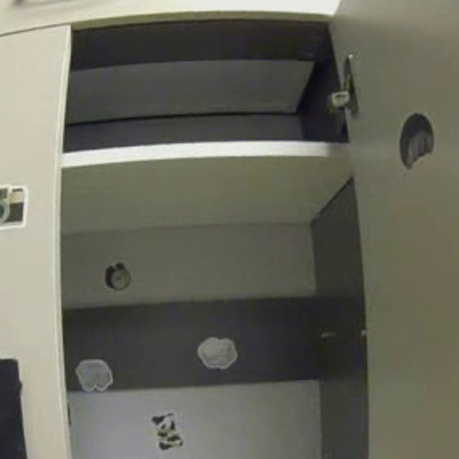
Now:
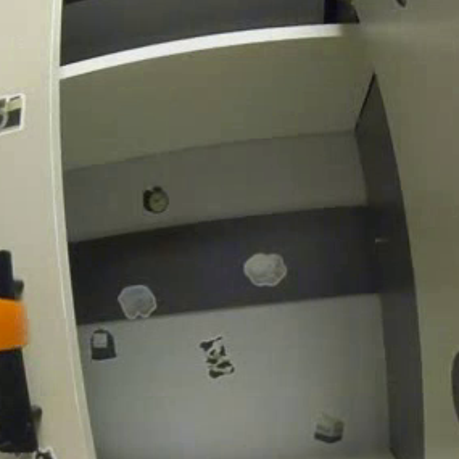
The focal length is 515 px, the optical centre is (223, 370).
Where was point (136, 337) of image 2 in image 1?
[91, 407]
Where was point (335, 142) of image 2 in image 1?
[292, 232]
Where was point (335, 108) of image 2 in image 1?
[301, 204]
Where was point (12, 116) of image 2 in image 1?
[14, 210]
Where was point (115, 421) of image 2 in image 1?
out of view
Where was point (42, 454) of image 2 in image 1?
out of view
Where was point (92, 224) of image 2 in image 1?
hidden
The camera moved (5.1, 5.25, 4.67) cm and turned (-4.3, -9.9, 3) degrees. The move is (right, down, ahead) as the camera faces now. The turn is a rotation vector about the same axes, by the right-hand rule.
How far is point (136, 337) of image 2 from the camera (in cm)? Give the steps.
In image 1: (91, 407)
Lens distortion: too large to triangulate
Depth ≈ 59.6 cm
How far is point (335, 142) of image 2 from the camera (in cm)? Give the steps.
In image 1: (292, 232)
Lens distortion: too large to triangulate
Depth ≈ 53.6 cm
